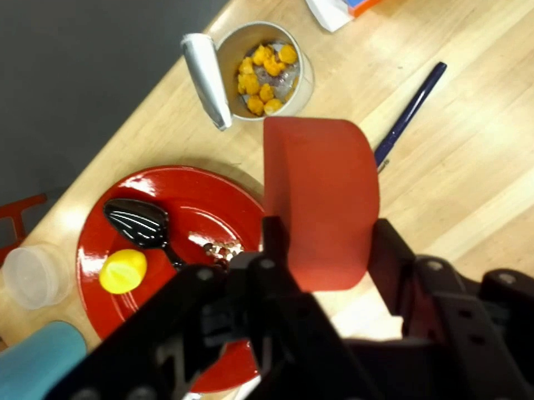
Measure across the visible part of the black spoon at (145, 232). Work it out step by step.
True size ≈ 5.4 cm
Edges: (138, 247), (160, 207)
Size in the image = √((160 − 138)² + (247 − 207)²) = 46 px
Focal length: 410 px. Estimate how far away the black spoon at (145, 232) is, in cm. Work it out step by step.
Depth = focal length × true size ÷ size in the image = 410 × 5.4 ÷ 46 = 48.1 cm
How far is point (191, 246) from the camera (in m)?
0.47
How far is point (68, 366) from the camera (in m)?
0.51
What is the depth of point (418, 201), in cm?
40.0
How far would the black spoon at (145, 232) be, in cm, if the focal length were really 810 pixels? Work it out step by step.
Depth = focal length × true size ÷ size in the image = 810 × 5.4 ÷ 46 = 95.1 cm
